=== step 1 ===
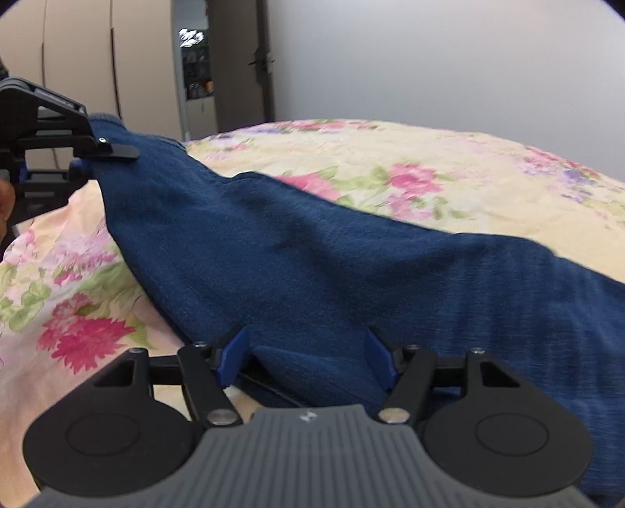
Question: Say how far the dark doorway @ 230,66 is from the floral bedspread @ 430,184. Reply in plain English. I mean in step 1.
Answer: The segment joining the dark doorway @ 230,66 and the floral bedspread @ 430,184 has a length of 261.7 centimeters.

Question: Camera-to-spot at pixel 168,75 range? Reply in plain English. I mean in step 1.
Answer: Measured from the camera, the spot at pixel 168,75 is 139.2 centimeters away.

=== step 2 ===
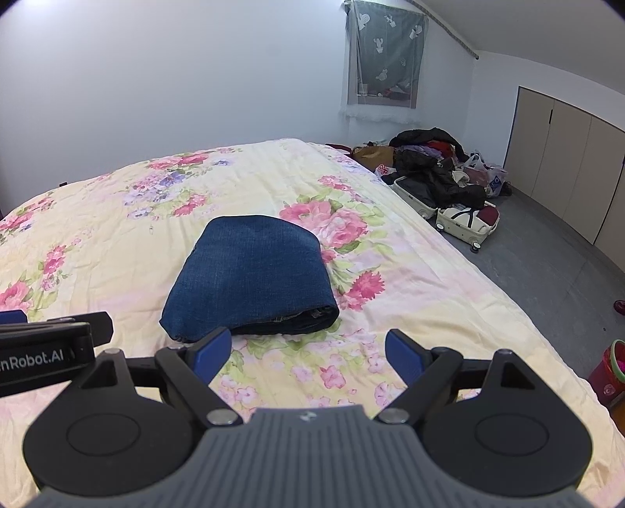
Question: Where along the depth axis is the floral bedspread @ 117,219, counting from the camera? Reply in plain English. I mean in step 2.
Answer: Measured from the camera, the floral bedspread @ 117,219 is 73.3 centimeters away.

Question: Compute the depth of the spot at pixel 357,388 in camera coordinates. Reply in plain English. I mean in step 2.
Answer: In camera coordinates, the spot at pixel 357,388 has a depth of 38.0 centimeters.

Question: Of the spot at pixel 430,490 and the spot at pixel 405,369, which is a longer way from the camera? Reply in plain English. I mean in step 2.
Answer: Of the spot at pixel 430,490 and the spot at pixel 405,369, the more distant from the viewpoint is the spot at pixel 405,369.

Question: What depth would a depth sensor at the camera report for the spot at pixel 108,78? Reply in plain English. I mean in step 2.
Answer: The scene depth at the spot at pixel 108,78 is 148.2 centimeters.

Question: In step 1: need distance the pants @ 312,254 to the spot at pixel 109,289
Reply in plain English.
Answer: As the crow flies, the pants @ 312,254 to the spot at pixel 109,289 is 16.8 centimeters.

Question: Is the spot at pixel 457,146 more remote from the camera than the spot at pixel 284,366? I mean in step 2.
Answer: yep

